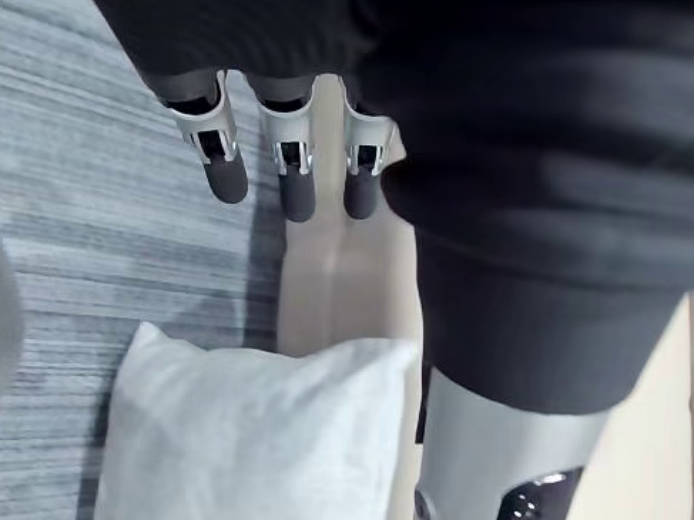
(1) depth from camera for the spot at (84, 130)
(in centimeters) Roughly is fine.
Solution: 57
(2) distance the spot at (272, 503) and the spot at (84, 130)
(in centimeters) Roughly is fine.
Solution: 50
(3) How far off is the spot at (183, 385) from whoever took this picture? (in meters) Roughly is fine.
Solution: 0.48
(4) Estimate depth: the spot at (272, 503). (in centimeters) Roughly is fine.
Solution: 35
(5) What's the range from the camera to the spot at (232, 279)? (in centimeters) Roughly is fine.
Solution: 63
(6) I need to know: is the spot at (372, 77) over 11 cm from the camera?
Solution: no
